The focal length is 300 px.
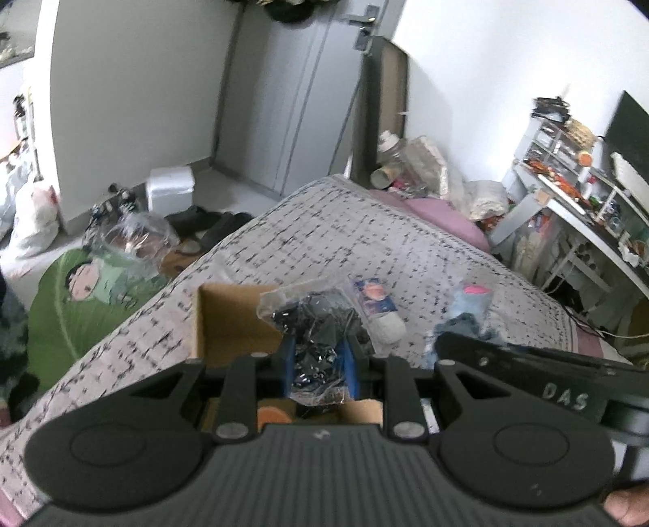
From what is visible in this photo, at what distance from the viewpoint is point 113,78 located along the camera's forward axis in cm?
75.7

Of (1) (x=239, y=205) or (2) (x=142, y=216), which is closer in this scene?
(2) (x=142, y=216)

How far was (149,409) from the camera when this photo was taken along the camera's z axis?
61 millimetres

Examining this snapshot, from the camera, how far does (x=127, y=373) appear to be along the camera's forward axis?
0.276 meters

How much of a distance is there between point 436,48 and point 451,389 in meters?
1.215

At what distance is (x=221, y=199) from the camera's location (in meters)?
1.406

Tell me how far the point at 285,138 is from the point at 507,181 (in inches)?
39.25

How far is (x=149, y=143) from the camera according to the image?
1.123 metres

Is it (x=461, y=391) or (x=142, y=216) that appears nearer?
(x=461, y=391)

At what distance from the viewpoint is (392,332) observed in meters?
0.411

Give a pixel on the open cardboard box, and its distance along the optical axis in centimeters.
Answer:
(231, 320), 33.5 centimeters

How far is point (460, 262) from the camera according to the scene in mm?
624

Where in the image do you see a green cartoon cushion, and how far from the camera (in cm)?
(84, 300), 77.3 cm

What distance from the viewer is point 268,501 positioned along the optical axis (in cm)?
4.0

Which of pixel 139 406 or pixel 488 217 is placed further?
pixel 488 217

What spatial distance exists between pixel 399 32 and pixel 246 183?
3.548ft

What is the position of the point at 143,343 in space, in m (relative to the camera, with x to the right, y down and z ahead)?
(-0.212, 0.087, 0.309)

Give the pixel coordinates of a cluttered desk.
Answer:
(587,202)

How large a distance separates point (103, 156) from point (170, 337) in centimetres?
107.7

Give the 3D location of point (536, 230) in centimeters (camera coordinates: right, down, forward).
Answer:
(76.6, -14.5, 87.1)
